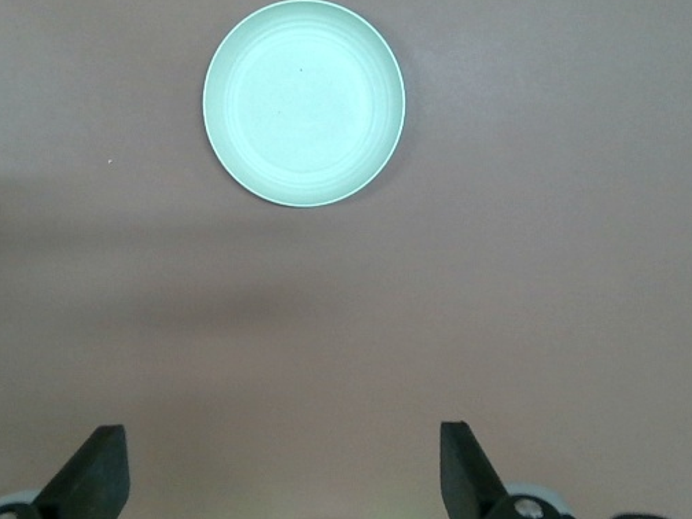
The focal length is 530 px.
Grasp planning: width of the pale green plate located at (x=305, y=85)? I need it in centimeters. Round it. roughly 23cm
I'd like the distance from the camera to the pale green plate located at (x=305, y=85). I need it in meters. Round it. I'd estimate 0.60m.
